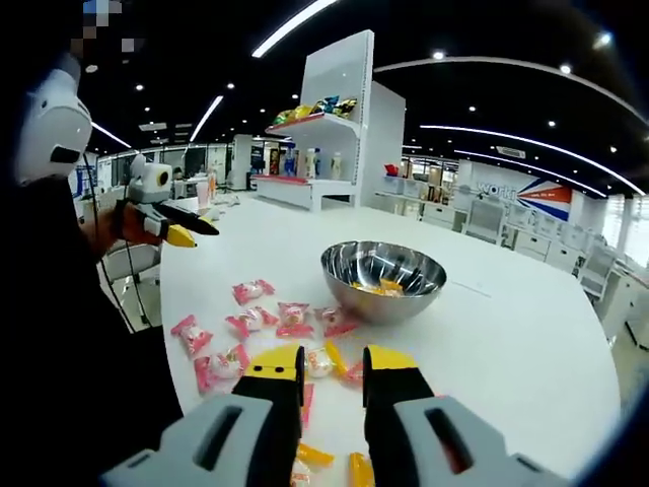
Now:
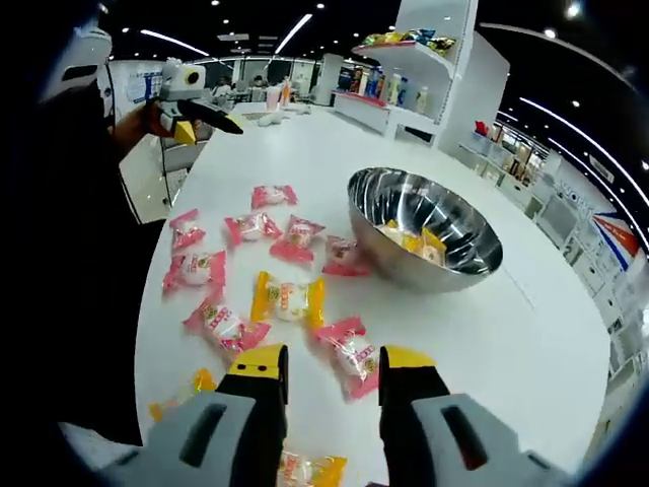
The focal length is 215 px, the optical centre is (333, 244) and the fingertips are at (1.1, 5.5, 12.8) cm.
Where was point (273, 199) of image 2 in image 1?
[254, 293]
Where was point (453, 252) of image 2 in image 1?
[409, 286]
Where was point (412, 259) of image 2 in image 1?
[386, 299]
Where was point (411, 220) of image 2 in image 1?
[369, 277]
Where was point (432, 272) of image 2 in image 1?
[403, 303]
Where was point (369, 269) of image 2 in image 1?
[357, 321]
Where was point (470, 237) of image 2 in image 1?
[418, 271]
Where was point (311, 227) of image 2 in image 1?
[301, 307]
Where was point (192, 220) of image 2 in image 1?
[194, 325]
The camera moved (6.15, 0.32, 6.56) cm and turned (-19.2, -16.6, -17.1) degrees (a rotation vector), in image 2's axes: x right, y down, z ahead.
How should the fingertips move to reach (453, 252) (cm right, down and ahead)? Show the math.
Same point in image 1: (409, 286)
Lens distortion: too large to triangulate
Depth ~ 25.6 cm
Right of the camera ~ 16.1 cm
Down from the camera ~ 1.0 cm
From the fingertips = (right, down, depth) - fingertips = (16.1, 1.0, 25.6) - (1.1, 5.5, 12.8) = (15.0, -4.5, 12.8) cm
Between the fingers? no
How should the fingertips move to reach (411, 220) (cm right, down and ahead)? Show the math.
Same point in image 1: (369, 277)
Lens distortion: too large to triangulate
Depth ~ 28.6 cm
Right of the camera ~ 10.9 cm
Down from the camera ~ -3.4 cm
From the fingertips = (right, down, depth) - fingertips = (10.9, -3.4, 28.6) - (1.1, 5.5, 12.8) = (9.8, -8.9, 15.8) cm
Between the fingers? no
